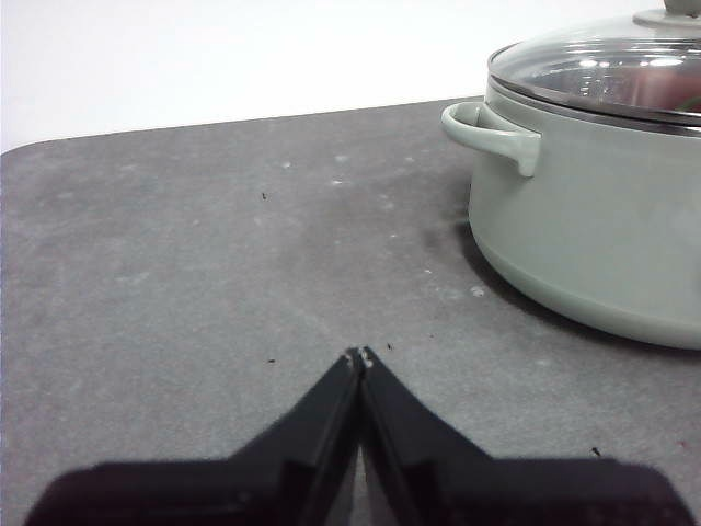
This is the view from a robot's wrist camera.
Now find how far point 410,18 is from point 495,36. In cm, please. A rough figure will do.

14 cm

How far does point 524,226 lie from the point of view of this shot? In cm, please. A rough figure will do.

30 cm

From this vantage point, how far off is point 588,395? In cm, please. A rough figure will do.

27 cm

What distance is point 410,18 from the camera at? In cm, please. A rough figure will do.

73 cm

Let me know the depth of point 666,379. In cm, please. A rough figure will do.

28 cm

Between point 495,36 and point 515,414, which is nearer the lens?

point 515,414

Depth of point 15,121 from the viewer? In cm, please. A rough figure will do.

68 cm

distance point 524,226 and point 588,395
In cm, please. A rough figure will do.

10 cm

